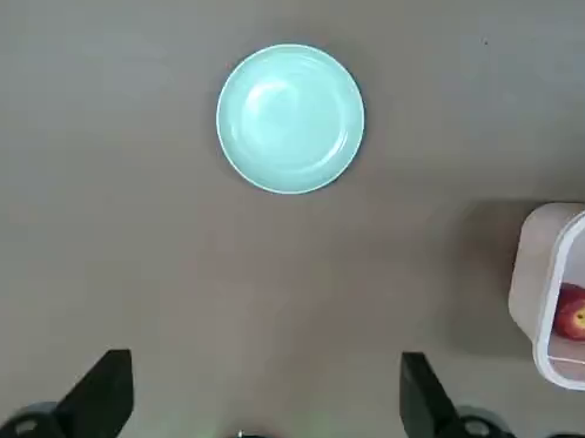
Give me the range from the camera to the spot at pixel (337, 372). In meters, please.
0.727 meters
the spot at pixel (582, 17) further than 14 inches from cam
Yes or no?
yes
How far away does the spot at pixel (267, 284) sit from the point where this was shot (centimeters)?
69.3 centimeters
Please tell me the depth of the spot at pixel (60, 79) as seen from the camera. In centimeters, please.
62.7 centimeters
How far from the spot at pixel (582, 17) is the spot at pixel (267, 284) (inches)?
22.6 inches
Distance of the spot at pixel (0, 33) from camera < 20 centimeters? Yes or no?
no
